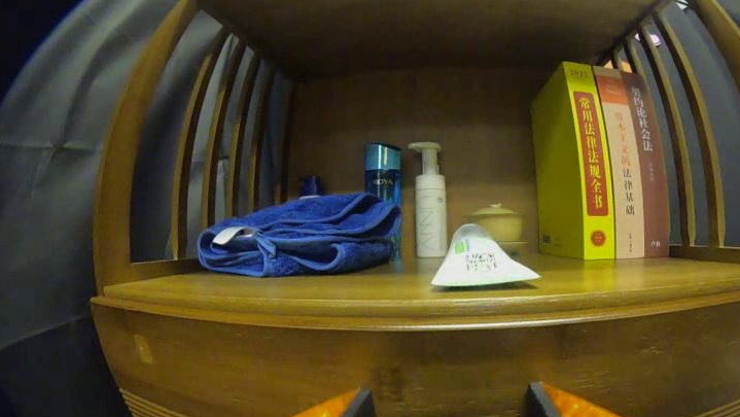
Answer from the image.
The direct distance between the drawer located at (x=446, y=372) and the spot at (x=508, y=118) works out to 49.2 centimetres.
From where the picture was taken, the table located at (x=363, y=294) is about 17.2 centimetres away.
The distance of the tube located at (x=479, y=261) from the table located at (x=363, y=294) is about 7.2 centimetres.
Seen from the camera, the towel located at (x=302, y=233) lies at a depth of 27.9 centimetres.
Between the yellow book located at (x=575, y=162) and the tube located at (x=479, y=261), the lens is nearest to the tube.
